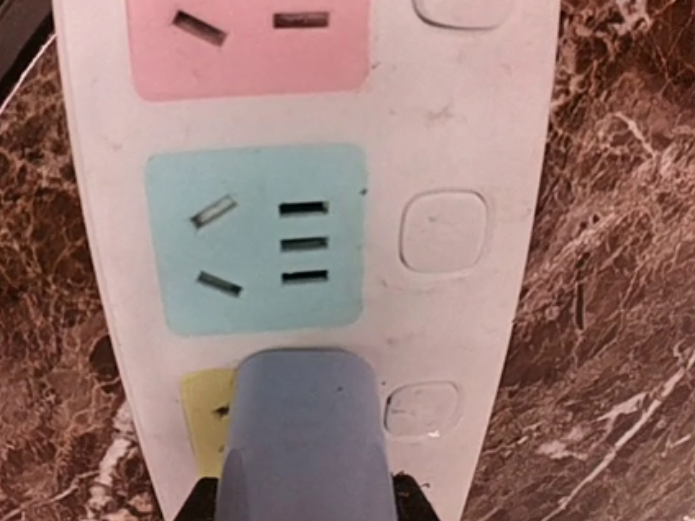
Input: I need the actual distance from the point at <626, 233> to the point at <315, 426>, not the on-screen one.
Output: 10.5 cm
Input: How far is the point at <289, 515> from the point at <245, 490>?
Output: 0.8 cm
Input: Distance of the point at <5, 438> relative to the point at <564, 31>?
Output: 18.3 cm
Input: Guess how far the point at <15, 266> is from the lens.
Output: 11.4 cm
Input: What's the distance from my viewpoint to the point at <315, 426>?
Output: 8.2 cm
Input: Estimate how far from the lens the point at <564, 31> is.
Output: 11.0 cm
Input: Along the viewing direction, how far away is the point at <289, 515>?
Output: 6.9 cm
